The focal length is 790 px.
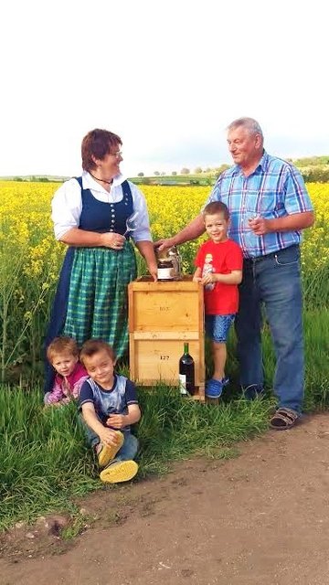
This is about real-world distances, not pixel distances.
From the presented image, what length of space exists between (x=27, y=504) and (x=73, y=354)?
42.5 inches

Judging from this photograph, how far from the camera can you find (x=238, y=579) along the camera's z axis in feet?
10.6

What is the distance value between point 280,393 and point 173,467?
1.13 m

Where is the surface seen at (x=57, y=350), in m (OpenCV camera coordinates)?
(-0.64, 0.35, 4.72)

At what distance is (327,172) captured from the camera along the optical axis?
25344mm

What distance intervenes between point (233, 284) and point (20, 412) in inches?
61.3

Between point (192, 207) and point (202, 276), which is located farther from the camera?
point (192, 207)

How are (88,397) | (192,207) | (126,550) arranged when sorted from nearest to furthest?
(126,550) → (88,397) → (192,207)

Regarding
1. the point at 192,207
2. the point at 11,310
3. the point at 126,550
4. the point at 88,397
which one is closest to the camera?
the point at 126,550

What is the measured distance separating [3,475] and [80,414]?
0.58 meters

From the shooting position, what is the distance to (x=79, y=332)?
5.09 m

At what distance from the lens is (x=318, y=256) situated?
343 inches

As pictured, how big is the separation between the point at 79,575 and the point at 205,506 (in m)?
0.83

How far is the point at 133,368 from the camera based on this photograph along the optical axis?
507 cm

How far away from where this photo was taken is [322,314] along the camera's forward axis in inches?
272

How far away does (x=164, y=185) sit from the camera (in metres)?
22.0

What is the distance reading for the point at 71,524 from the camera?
3791mm

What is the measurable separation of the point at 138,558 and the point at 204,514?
1.71 ft

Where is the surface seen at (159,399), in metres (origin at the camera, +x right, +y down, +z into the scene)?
(-0.03, 0.67, 4.94)

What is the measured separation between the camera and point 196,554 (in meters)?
3.44

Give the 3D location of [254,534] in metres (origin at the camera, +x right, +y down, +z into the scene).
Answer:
(0.41, 1.11, 3.63)

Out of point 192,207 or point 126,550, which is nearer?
point 126,550

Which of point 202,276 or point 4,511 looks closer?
point 4,511
